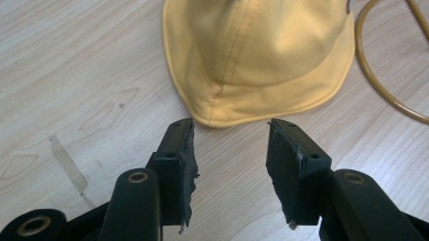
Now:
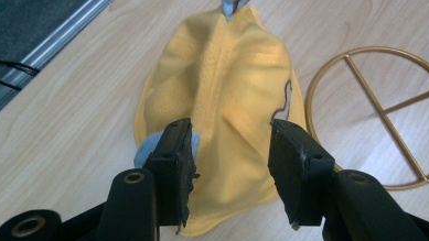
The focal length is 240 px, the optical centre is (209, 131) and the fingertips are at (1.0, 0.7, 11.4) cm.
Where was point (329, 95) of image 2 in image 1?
[382, 22]
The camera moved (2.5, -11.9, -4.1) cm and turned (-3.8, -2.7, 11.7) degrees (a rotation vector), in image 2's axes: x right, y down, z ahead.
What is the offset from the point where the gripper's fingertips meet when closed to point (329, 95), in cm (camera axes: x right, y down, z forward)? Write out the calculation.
Same point in image 1: (382, 22)
Lens distortion: small
Without the rotation = (382, 22) rotated by (3.8, 2.7, -11.7) degrees = (377, -39)
Shift in y = -39 − 95 = -134 px
Pixels from centre = -39 − 131 = -170 px
Depth = (focal length × move down − pixels from centre × move ahead) / shift = (240 × (-11.9) − (-170) × (-4.1)) / (-134) = (-2856 − 697) / (-134) = -3553 / (-134) = 26.5 cm
Right of the camera = (x − centre x) × depth / focal length = (329 − 209) × 26.5 / 240 = 13.2 cm
Down from the camera = (y − centre y) × depth / focal length = (95 − 131) × 26.5 / 240 = -4.0 cm
From the fingertips = (right, down, depth) − fingertips = (13.2, -4.0, 26.5) − (1.0, 0.7, 11.4) = (12.2, -4.7, 15.1) cm
Between the fingers? no
